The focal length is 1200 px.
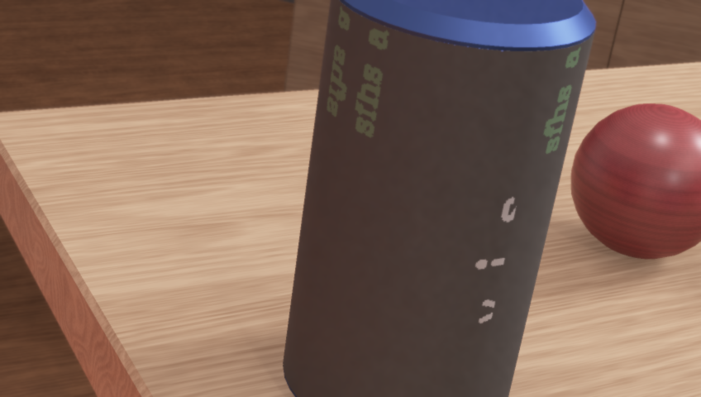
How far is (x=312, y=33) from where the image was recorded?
1.486 meters

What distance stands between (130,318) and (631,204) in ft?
0.573

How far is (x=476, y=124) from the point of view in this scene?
0.279m

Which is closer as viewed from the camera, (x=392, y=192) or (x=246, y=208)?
(x=392, y=192)

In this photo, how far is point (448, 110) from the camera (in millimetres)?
277

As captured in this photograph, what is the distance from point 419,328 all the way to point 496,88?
0.218 ft

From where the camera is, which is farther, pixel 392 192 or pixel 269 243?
pixel 269 243

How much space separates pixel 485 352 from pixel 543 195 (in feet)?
0.148

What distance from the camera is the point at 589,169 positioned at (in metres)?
0.425

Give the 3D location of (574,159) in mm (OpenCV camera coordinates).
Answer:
(82, -14, 439)

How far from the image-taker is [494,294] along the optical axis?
1.000 feet

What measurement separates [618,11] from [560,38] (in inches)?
45.54

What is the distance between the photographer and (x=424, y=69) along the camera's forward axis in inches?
10.79

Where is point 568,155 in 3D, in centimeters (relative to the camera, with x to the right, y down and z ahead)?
(9.5, -1.9, 52.3)

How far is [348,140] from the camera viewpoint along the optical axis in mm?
293

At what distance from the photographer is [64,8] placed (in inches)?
124.95

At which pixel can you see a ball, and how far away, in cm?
(641,181), 41.2 cm

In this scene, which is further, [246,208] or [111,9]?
[111,9]
